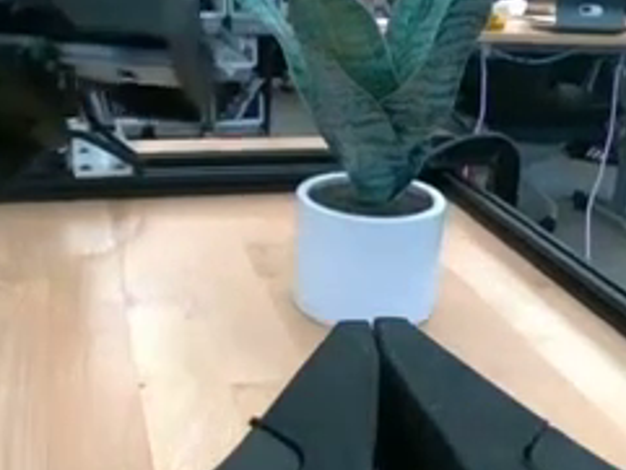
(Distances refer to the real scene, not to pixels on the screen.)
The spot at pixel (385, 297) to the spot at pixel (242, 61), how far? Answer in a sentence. My estimate is 180.3cm.
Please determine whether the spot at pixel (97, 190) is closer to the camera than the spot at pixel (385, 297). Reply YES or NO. NO
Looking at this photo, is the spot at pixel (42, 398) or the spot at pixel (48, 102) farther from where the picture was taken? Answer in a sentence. The spot at pixel (42, 398), it's more distant.
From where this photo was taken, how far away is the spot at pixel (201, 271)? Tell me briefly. Around 58.8cm.
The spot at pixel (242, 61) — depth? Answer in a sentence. That's 222.7cm.
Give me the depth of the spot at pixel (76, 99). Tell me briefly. 25.1cm or so.
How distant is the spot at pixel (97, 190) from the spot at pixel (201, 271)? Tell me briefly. 17.2cm or so.
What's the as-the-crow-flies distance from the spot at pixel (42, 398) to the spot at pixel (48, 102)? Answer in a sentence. It's about 23.3cm.
